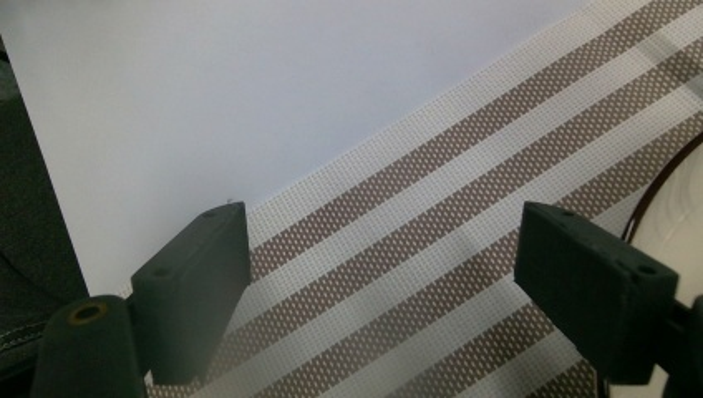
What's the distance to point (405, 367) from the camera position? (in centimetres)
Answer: I'd estimate 12.2 cm.
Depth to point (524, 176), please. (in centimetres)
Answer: Roughly 13.4 cm.
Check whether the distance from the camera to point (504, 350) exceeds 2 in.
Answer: yes
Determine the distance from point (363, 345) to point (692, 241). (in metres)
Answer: About 0.111 m.
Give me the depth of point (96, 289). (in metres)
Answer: Estimated at 0.143 m.
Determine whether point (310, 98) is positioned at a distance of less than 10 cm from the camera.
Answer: no
